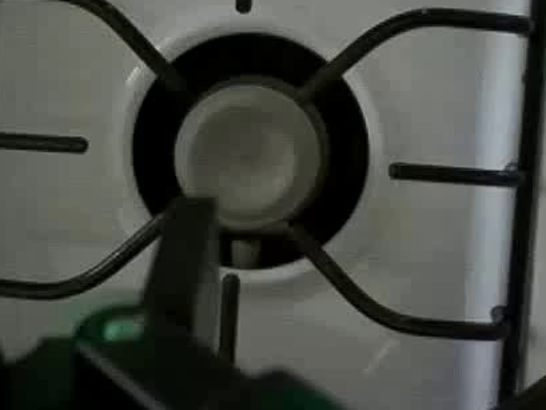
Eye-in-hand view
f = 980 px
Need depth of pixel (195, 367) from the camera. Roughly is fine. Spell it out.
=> Eleven centimetres
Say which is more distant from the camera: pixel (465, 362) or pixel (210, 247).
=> Pixel (465, 362)
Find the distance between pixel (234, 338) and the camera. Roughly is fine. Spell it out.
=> Forty-two centimetres
